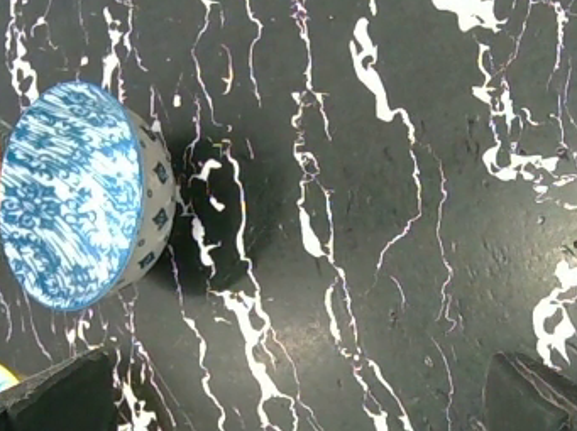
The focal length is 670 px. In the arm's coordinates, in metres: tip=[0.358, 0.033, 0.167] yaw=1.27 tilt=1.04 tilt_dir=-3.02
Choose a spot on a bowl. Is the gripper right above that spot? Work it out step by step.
Bowl: pixel (87, 210)
Going straight down, the gripper lands at: (514, 338)
Offset right in the image ≈ -0.249 m
Offset up in the image ≈ 0.070 m
Image right, in the arm's axes = (cos(yaw), sin(yaw)) = (cos(1.27), sin(1.27)) = (0.296, 0.955)
Image up, in the arm's axes = (-sin(yaw), cos(yaw)) = (-0.955, 0.296)
Move = offset right × image right + offset up × image up = -0.249 × (0.296, 0.955) + 0.070 × (-0.955, 0.296) = (-0.141, -0.217) m
New position = tip + move = (0.358, 0.033) + (-0.141, -0.217) = (0.217, -0.184) m
Distance to move = √((-0.141)² + (-0.217)²) = 0.259 m
Lined up (within 0.02 m)? 0.259 ≥ 0.02, so no
